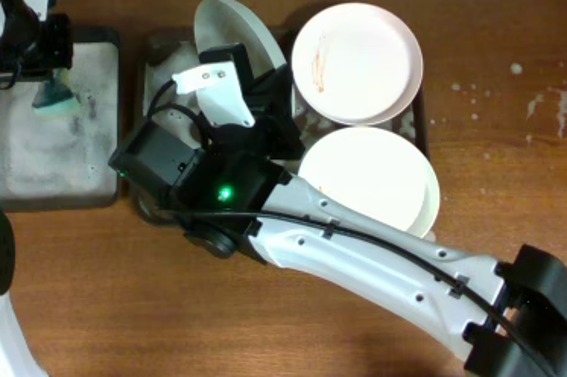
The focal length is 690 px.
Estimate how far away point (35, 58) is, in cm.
75.4
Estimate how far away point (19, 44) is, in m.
0.713
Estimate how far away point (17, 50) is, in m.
0.722
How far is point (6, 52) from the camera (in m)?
0.720
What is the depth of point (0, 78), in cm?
77.0
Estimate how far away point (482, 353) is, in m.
0.417
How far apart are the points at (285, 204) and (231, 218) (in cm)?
4.3
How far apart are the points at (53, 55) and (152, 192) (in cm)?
23.8
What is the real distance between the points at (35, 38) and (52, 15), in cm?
5.5
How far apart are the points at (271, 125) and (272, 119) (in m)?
0.010
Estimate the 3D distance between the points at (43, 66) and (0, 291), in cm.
29.9
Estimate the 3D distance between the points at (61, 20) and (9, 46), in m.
0.077
